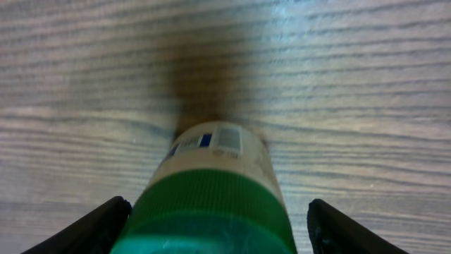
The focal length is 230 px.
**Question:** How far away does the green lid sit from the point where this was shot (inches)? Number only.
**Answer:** 2.6

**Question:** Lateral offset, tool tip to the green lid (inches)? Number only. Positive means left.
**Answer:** 0.2

